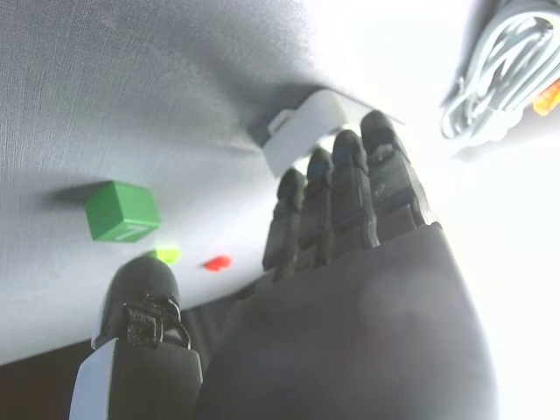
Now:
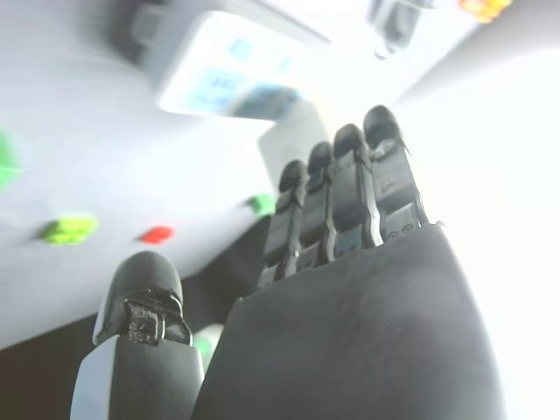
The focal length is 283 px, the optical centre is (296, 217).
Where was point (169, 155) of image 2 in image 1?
[253, 204]
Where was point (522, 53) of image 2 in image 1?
out of view
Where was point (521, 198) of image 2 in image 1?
out of view
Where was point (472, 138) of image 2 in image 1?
[518, 199]
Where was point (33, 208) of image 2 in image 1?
[141, 242]
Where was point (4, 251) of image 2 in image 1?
[104, 272]
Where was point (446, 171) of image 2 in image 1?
[489, 227]
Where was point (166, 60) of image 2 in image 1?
[290, 152]
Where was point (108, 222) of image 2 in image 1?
[186, 252]
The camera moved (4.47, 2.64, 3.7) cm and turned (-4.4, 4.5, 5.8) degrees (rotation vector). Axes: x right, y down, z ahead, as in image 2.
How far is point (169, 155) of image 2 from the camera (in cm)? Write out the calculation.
Same point in image 1: (253, 204)
Lens distortion: small
Without the rotation = (253, 204) rotated by (4.4, -4.5, -5.8) degrees = (227, 187)
Disparity in x = 227 - 169 = 58 px
Pixels from centre = 227 - 296 = -69 px
Depth = (focal length * move right - pixels from centre * move ahead) / disparity = (283 * 4.47 - (-69) * 3.7) / 58 = (1265.01 - (-255.3)) / 58 = 1520.31 / 58 = 26.2 cm
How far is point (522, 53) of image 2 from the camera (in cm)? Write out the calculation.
Same point in image 1: out of view, so can't triangulate
Estimated depth ≈ 38.0 cm
